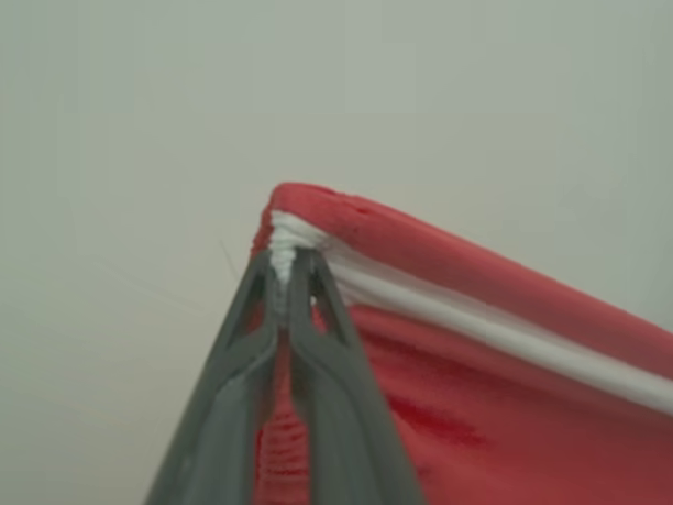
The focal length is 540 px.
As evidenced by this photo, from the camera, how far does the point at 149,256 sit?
1.211 feet

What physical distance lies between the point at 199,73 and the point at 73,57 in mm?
86

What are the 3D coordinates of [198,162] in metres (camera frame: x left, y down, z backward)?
(0.101, -0.066, -0.384)

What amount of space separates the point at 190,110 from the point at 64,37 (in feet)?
0.312

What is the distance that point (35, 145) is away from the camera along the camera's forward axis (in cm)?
32.5

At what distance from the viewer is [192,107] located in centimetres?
37.6

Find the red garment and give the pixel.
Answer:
(560,493)

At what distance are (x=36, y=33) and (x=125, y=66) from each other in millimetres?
59

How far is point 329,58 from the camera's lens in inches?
16.23

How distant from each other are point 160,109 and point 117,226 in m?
0.088

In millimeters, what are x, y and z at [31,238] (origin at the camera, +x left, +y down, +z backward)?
(196, -9, -322)

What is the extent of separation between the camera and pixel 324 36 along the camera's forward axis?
40.8cm

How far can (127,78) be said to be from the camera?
0.353 meters

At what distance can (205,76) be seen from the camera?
0.376 m

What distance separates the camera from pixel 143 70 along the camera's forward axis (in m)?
0.358
